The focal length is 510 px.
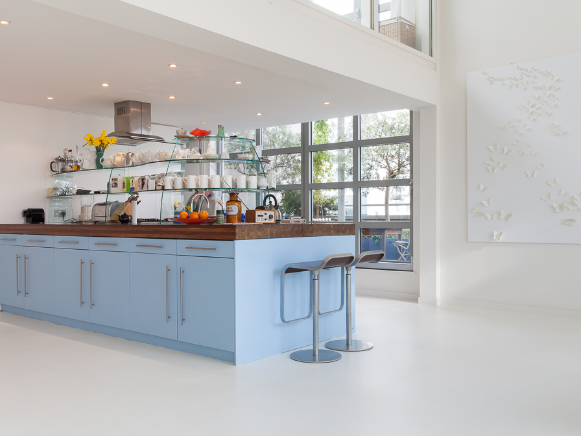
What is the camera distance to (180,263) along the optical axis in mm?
3764

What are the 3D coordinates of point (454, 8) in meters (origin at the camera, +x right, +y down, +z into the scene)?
(1.95, -2.49, 6.00)

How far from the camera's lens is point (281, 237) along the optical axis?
149 inches

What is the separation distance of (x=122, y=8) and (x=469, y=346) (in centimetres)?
347

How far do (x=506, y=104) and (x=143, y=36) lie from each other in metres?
3.86

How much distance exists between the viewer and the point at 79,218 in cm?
581

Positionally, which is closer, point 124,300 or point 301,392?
point 301,392

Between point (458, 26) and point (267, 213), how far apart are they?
3681 mm

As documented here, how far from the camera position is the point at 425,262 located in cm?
610

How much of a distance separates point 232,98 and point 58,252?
2733 mm

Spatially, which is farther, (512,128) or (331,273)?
(512,128)

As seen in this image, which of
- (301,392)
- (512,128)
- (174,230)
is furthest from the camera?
(512,128)

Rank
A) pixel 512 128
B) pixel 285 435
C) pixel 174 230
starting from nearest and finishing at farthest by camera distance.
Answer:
1. pixel 285 435
2. pixel 174 230
3. pixel 512 128

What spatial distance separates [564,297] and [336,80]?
324 cm

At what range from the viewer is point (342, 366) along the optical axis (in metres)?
3.45

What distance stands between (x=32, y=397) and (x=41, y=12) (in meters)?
2.56

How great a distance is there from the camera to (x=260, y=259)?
3618 millimetres

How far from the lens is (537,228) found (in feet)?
17.5

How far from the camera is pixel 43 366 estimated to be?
3526 millimetres

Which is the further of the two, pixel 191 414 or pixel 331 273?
pixel 331 273

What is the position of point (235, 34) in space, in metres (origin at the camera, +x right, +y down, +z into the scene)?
(-0.40, -1.33, 3.67)

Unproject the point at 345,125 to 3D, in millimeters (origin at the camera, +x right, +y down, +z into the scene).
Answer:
(836, -1394, 7621)

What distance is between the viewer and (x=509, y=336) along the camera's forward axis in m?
4.34
